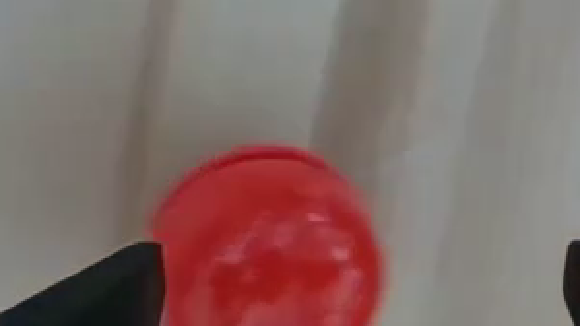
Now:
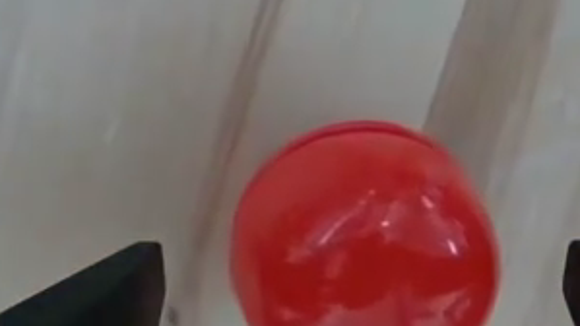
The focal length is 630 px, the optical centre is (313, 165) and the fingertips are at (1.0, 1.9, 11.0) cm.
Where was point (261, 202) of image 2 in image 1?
[177, 224]
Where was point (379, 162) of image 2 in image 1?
[271, 186]
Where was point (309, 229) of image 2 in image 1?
[219, 250]
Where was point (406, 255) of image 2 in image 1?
[300, 267]
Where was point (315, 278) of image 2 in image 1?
[226, 293]
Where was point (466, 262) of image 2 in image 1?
[353, 265]
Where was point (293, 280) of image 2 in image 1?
[208, 298]
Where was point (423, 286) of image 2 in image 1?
[318, 292]
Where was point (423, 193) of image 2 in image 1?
[310, 210]
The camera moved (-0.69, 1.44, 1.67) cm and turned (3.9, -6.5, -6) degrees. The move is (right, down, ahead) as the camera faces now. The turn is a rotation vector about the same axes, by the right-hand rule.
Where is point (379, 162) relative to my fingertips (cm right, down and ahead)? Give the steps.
Same point in image 1: (271, 186)
Lens distortion: small
Corrected for the turn = (271, 186) rotated by (-3.9, 6.5, 6) degrees = (338, 228)
Parallax in y = 228 - 162 = 66 px
Pixels from centre = 228 - 165 = 63 px
Depth = (focal length * move down - pixels from centre * move ahead) / parallax = (630 * 1.44 - 63 * 1.67) / 66 = (907.2 - 105.21) / 66 = 801.99 / 66 = 12.2 cm
Right of the camera = (x - centre x) * depth / focal length = (379 - 313) * 12.2 / 630 = 1.3 cm
Down from the camera = (y - centre y) * depth / focal length = (162 - 165) * 12.2 / 630 = -0.1 cm
Offset = (right, down, depth) - fingertips = (1.3, -0.1, 12.2) - (1.0, 1.9, 11.0) = (0.3, -2.0, 1.2) cm
Between the fingers? no
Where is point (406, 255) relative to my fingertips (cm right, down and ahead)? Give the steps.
Same point in image 1: (300, 267)
Lens distortion: small
Corrected for the turn = (300, 267) rotated by (-3.9, 6.5, 6) degrees = (359, 314)
Parallax in y = 314 - 255 = 59 px
Pixels from centre = 314 - 165 = 149 px
Depth = (focal length * move down - pixels from centre * move ahead) / parallax = (630 * 1.44 - 149 * 1.67) / 59 = (907.2 - 248.83) / 59 = 658.37 / 59 = 11.2 cm
Right of the camera = (x - centre x) * depth / focal length = (406 - 313) * 11.2 / 630 = 1.7 cm
Down from the camera = (y - centre y) * depth / focal length = (255 - 165) * 11.2 / 630 = 1.6 cm
Offset = (right, down, depth) - fingertips = (1.7, 1.6, 11.2) - (1.0, 1.9, 11.0) = (0.7, -0.3, 0.2) cm
Between the fingers? yes
